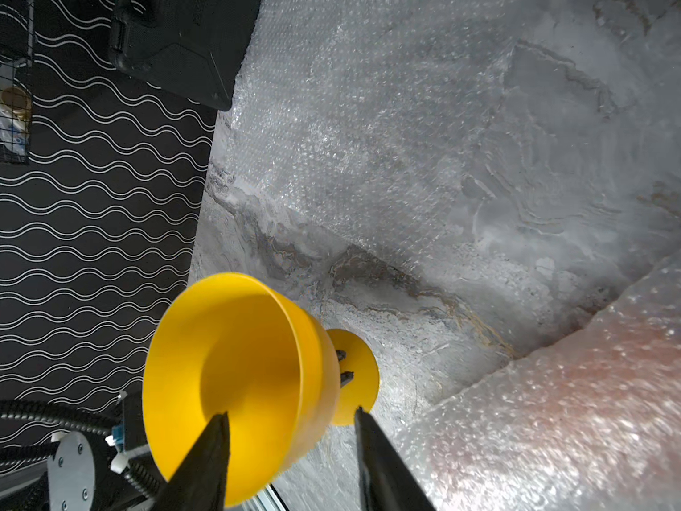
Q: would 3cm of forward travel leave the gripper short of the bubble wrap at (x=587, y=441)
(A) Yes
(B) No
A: A
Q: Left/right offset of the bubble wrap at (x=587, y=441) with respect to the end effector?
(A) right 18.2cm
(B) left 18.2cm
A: A
